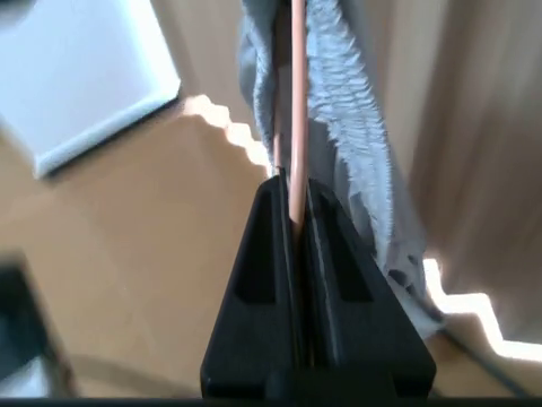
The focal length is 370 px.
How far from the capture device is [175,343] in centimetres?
115.8

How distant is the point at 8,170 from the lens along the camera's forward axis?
192.0 centimetres

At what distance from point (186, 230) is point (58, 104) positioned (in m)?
0.926

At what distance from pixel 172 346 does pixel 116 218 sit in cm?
64.7

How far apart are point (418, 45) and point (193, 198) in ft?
3.517

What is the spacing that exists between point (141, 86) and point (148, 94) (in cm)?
5.7

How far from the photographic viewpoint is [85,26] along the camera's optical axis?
1574mm

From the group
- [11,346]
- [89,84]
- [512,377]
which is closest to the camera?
[11,346]

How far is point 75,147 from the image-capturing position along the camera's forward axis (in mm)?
1860

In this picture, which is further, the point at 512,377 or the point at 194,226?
the point at 194,226

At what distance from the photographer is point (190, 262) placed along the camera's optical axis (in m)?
1.333

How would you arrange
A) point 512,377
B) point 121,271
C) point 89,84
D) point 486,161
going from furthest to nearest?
point 89,84, point 121,271, point 512,377, point 486,161

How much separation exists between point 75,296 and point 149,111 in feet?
3.435

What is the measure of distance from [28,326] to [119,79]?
1.612 metres

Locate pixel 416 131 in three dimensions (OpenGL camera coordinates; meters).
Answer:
(0.317, 0.156, -0.800)

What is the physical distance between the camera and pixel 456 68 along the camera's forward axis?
2.045 feet

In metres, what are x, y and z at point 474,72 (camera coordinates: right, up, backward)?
(0.330, 0.211, -0.591)

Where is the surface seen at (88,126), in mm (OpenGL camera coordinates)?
(-925, 393, -1847)

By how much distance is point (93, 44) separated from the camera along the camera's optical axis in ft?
5.383

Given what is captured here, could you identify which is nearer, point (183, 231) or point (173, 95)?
point (183, 231)

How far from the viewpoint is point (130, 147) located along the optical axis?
5.948 ft

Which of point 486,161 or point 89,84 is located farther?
point 89,84

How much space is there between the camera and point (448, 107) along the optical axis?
684mm
